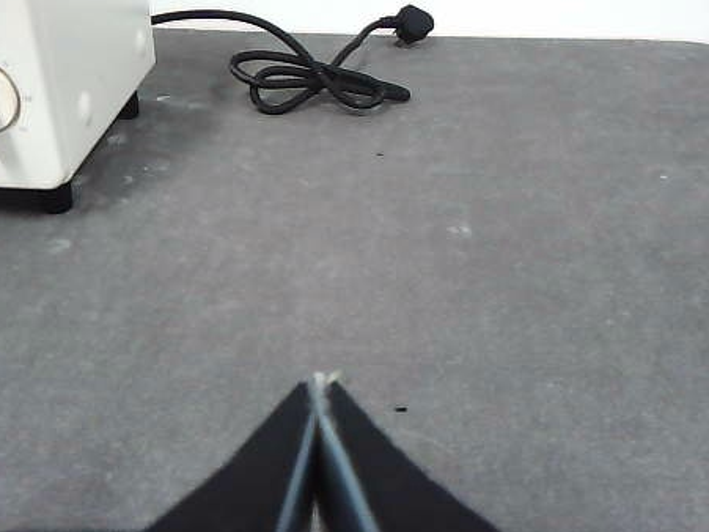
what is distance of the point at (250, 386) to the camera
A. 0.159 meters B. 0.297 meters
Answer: B
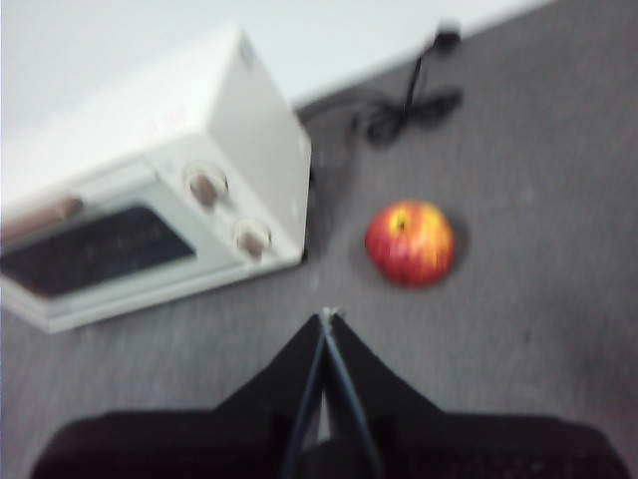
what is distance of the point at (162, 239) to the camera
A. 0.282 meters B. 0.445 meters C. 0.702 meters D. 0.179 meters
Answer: B
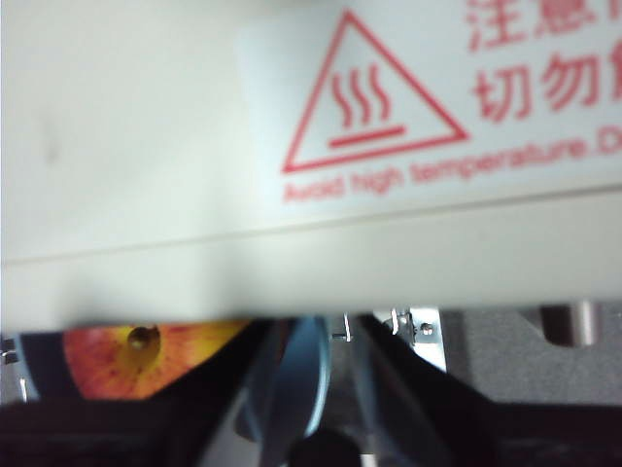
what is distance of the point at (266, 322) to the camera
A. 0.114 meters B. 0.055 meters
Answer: A
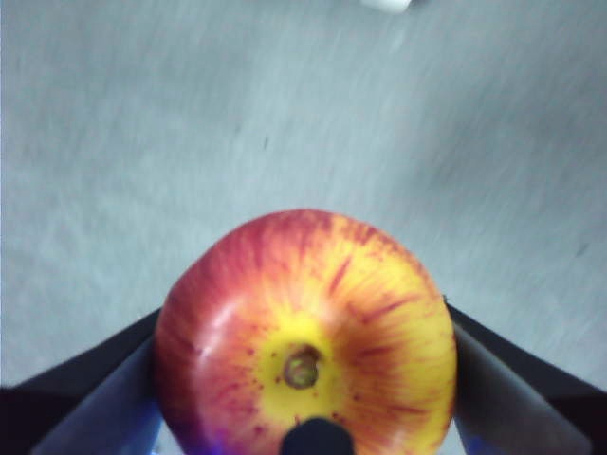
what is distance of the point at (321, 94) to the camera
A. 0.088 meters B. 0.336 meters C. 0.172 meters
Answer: B
